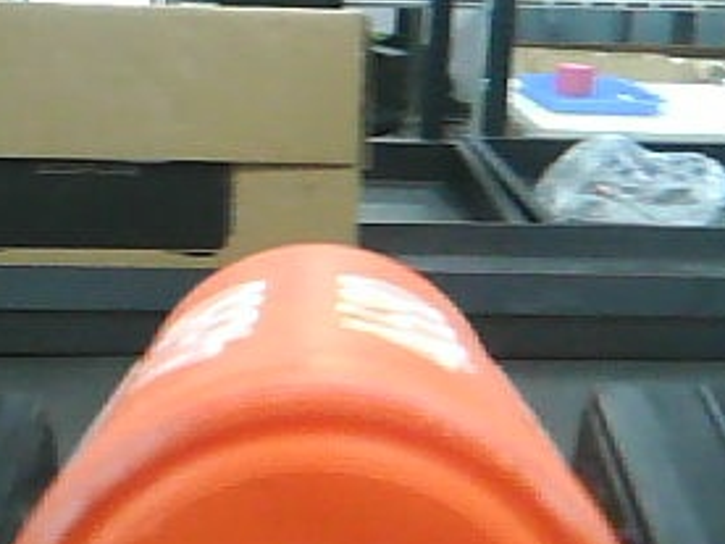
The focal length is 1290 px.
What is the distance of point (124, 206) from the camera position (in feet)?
3.363

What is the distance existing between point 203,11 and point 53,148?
0.159 meters

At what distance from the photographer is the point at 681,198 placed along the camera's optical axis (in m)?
1.703

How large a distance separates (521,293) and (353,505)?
0.999 metres

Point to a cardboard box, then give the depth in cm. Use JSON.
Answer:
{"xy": [82, 132], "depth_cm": 100.4}

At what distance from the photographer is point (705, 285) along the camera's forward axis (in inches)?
43.13

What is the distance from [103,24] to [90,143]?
94mm

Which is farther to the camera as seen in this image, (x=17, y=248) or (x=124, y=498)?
(x=17, y=248)

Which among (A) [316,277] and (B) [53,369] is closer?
(A) [316,277]

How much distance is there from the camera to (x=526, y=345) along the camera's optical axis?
109.0cm

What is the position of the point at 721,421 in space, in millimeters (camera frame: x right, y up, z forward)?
(27, -11, 103)

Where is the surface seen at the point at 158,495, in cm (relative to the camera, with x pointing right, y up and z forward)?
(-1.3, -1.4, 8.4)

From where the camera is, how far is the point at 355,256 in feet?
0.441

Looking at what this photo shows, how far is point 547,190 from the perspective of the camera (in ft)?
5.848

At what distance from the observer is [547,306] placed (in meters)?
1.082

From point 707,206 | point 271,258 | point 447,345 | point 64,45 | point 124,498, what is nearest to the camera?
point 124,498

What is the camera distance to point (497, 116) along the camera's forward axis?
1.982 metres
